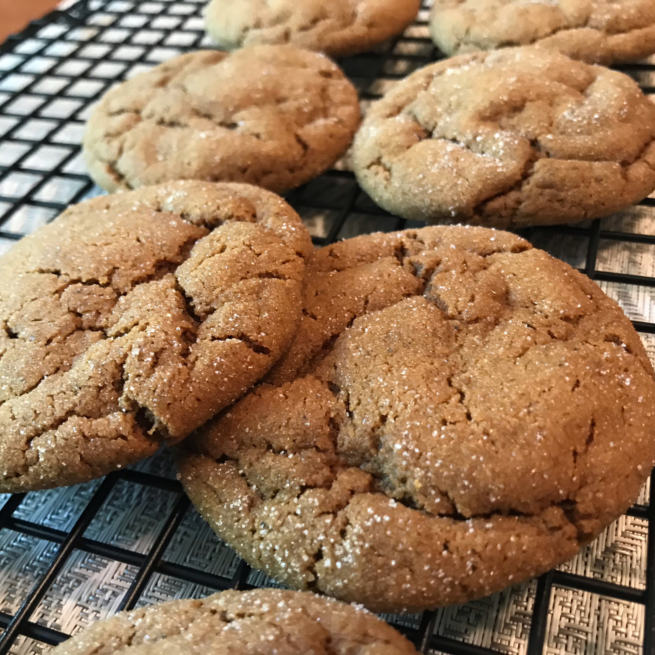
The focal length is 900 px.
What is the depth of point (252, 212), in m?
0.20
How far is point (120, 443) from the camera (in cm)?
17.3
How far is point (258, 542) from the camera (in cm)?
17.1
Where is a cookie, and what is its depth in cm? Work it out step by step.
Pixel: (225, 120)
Edges: (83, 139), (358, 104)
Size in pixels = √((358 - 83)² + (139 - 104)²) = 277 px
Real size ≈ 7.3 cm
Distance = focal length × real size / size in pixels = 900 × 7.3 / 277 = 23.7 cm
